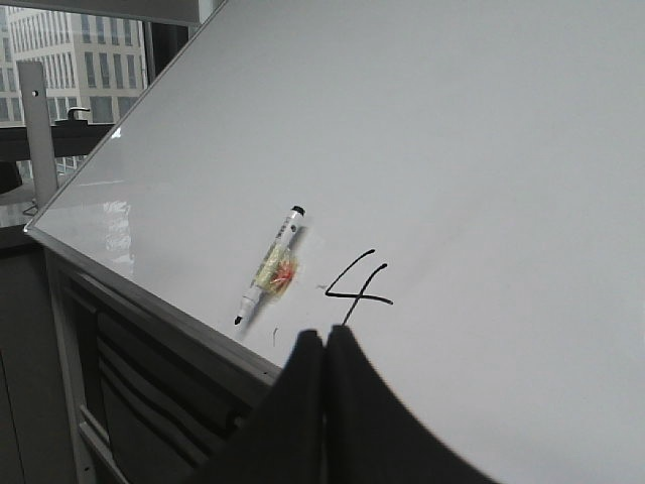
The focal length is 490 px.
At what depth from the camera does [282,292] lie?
47.0cm

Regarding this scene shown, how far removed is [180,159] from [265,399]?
689mm

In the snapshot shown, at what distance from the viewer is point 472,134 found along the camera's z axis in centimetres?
45.6

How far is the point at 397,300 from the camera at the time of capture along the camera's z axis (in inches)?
15.66

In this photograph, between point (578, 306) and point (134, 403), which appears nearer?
point (578, 306)

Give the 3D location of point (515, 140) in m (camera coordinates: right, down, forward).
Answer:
(0.163, -0.078, 0.427)

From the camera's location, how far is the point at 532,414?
30.3 centimetres

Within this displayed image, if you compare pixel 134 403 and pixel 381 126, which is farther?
pixel 134 403

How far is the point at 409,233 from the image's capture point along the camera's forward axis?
0.431 metres

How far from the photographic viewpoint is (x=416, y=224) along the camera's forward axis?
43.2cm

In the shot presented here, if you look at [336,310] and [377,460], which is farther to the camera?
[336,310]

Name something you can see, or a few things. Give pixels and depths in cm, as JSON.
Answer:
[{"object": "marker", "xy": [271, 265], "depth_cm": 46.6}]

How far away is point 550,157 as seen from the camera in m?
0.398

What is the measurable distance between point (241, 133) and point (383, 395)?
0.629m

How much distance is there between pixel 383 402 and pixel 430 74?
50.7cm

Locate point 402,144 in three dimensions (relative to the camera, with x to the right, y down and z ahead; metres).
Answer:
(0.077, -0.088, 0.498)

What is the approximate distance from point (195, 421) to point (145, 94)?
652 millimetres

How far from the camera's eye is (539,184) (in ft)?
1.278
